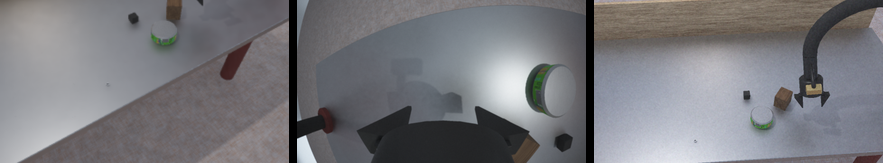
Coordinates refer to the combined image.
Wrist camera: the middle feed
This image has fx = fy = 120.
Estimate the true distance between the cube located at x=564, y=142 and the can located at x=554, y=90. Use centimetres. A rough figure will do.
About 12 centimeters.
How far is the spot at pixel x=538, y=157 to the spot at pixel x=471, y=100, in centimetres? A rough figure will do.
About 20 centimeters.
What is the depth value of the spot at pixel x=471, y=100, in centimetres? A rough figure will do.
About 19 centimeters.
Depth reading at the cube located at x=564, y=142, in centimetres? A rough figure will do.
About 13 centimeters.
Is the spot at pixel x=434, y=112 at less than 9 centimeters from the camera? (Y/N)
N.
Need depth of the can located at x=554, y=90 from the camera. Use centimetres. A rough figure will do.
About 13 centimeters.
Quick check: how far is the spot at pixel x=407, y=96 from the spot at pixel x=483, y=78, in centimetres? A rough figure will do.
About 13 centimeters.
